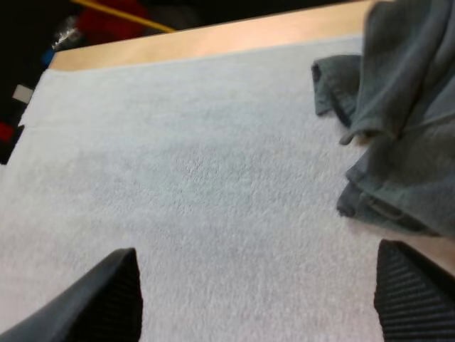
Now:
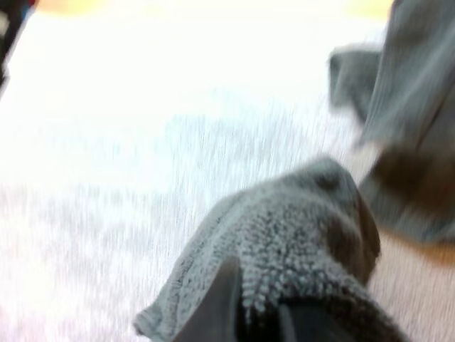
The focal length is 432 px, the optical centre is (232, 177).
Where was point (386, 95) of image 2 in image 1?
[367, 96]
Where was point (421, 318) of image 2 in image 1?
hidden
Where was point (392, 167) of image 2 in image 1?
[379, 165]
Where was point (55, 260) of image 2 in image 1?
hidden
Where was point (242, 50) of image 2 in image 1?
[233, 79]
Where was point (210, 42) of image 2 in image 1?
[205, 76]
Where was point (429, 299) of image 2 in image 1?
hidden
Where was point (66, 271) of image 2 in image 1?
hidden
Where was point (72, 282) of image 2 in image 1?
hidden
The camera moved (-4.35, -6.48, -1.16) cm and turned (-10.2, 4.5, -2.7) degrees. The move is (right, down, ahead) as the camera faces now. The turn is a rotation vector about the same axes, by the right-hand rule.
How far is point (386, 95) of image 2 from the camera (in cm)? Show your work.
In image 1: (367, 96)
Lens distortion: small
With the camera's turn undone = (367, 96) rotated by (10.2, -4.5, 2.7) degrees = (342, 22)
Disparity in y = 22 - 95 = -73 px
Pixels from centre = 22 - 177 = -155 px
Depth = (focal length * move down - pixels from centre * move ahead) / disparity = (432 * (-6.48) - (-155) * (-1.16)) / (-73) = (-2799.36 - 179.8) / (-73) = -2979.16 / (-73) = 40.8 cm
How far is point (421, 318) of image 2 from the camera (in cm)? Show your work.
In image 1: hidden, so can't triangulate
Depth by eye: about 35.7 cm
